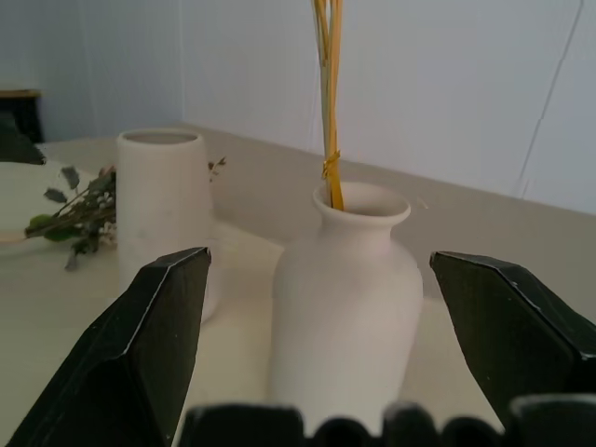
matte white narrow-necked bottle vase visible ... Yes.
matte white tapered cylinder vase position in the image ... column 164, row 209
